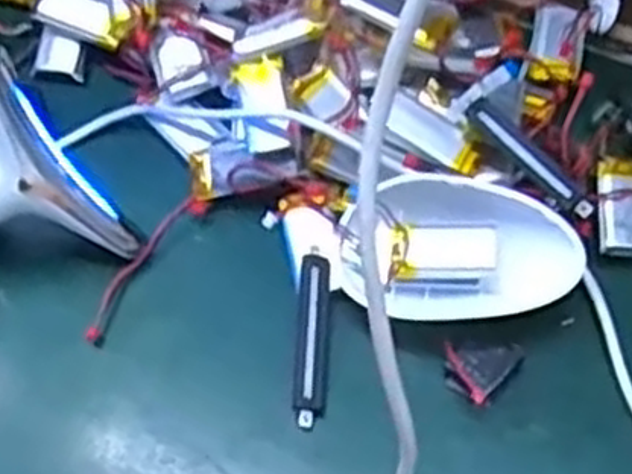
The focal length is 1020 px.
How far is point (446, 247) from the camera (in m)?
0.35
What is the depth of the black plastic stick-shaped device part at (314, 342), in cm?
35.6
